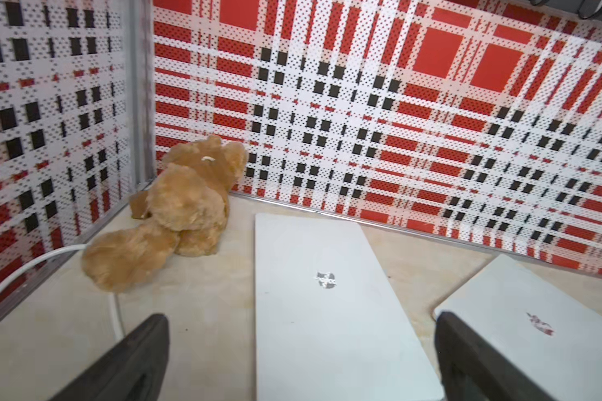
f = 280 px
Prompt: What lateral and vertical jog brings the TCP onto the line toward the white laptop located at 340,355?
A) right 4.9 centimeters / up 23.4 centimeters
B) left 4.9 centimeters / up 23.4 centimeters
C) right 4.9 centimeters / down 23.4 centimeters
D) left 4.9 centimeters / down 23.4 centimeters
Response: C) right 4.9 centimeters / down 23.4 centimeters

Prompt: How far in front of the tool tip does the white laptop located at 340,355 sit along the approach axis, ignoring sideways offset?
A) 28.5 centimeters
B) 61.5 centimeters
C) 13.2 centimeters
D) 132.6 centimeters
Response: C) 13.2 centimeters

